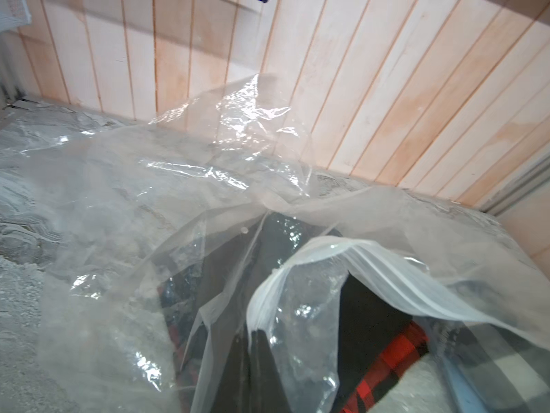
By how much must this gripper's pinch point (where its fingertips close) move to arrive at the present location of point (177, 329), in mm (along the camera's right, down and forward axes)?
(-99, 76, 151)

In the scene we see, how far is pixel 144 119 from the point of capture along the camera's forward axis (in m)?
0.485

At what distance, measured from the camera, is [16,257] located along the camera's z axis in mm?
238

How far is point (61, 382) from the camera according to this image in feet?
0.619

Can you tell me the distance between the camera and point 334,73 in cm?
45.9

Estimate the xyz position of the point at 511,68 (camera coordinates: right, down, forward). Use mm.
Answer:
(428, -236, 475)

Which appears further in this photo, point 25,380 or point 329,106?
point 329,106

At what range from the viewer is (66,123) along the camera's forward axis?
1.322ft

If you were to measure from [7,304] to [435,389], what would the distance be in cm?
49.7

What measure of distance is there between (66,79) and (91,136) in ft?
0.481

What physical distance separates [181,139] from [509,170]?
772 mm

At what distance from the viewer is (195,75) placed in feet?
1.449

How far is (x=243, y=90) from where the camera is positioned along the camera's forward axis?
0.464m

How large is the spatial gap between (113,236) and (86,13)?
0.368 m

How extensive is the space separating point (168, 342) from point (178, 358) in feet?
0.063

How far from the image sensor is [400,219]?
0.516 meters

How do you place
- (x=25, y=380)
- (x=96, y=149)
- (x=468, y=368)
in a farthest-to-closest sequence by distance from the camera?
(x=96, y=149)
(x=468, y=368)
(x=25, y=380)

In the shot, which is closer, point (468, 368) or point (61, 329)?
point (61, 329)

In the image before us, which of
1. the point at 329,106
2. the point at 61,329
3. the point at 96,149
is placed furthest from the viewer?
the point at 329,106

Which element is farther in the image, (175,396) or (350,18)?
(350,18)

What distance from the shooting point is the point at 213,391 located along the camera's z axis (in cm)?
15.3

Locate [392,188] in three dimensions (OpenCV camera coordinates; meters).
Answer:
(0.287, -0.042, 0.611)

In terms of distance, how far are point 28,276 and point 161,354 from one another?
0.174 m

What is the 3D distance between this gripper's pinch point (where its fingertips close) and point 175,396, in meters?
0.188

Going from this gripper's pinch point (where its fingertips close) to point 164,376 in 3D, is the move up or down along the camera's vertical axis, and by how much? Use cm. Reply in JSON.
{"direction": "down", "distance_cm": 10.7}

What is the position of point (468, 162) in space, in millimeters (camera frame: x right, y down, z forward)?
(453, -98, 601)

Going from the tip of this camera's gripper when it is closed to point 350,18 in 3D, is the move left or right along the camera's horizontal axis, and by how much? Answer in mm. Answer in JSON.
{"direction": "right", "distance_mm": 134}
